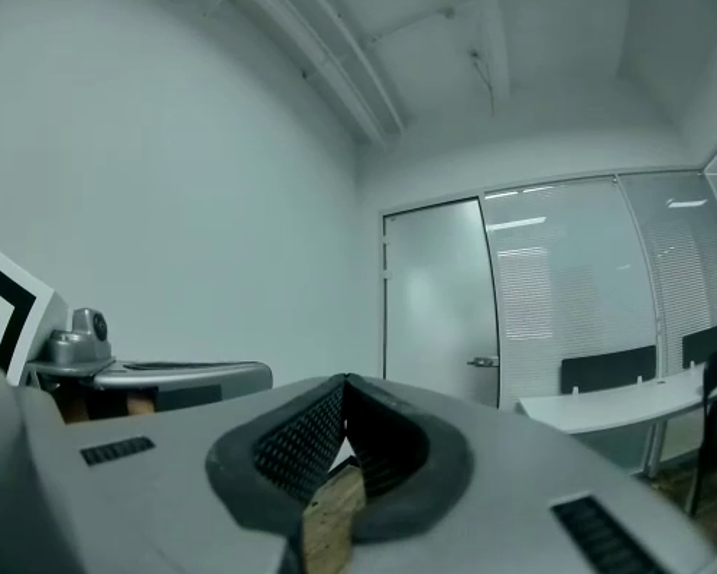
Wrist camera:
1. what is distance of the spot at [237, 188] to the camera
1.00 m.
2. Let me know the depth of the spot at [369, 372].
1.83 m.
3. Say the depth of the spot at [399, 366].
1.76 m.
4. which is deeper the spot at [195, 352] or the spot at [369, 343]
The spot at [369, 343].
